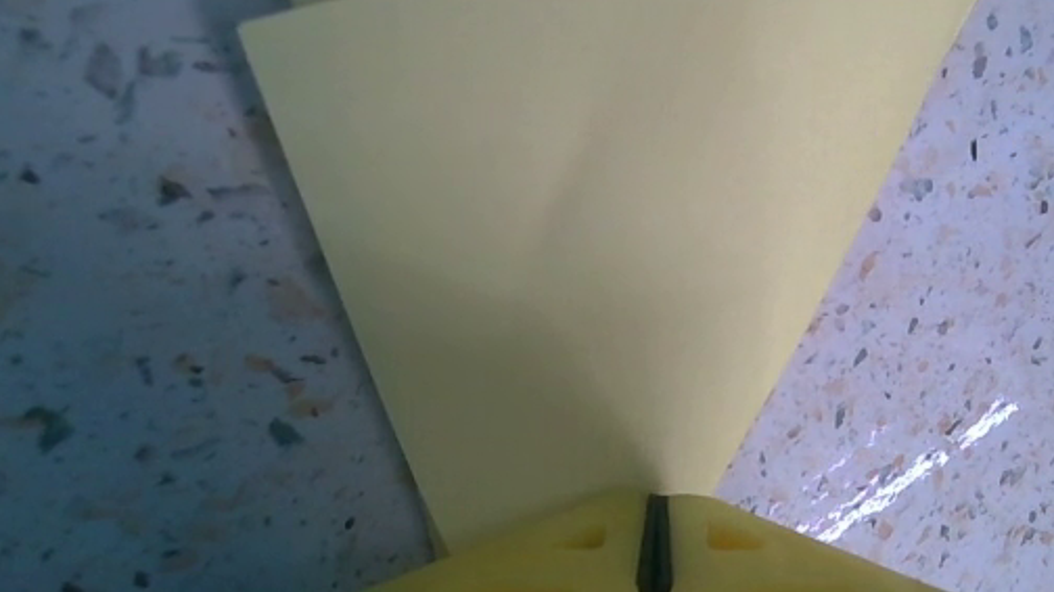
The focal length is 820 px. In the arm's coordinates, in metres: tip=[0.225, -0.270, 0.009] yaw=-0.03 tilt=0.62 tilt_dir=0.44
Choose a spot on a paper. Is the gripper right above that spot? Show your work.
Paper: pixel (590, 153)
Where the gripper would land: (647, 527)
Error right in the picture: about -0.007 m
Error up in the picture: about 0.044 m
Picture right, in the arm's axes = (cos(yaw), sin(yaw)) = (cos(-0.03), sin(-0.03)) = (1.000, -0.030)
Picture up, in the arm's axes = (-sin(yaw), cos(yaw)) = (0.030, 1.000)
Move = error right * picture right + error up * picture up = -0.007 * (1.000, -0.030) + 0.044 * (0.030, 1.000) = (-0.006, 0.044) m
New position = tip + move = (0.225, -0.270) + (-0.006, 0.044) = (0.219, -0.226) m
Length of the move = sqrt((-0.006)^2 + 0.044^2) = 0.044 m
Lined up (within 0.02 m)? 0.044 >= 0.02, so no
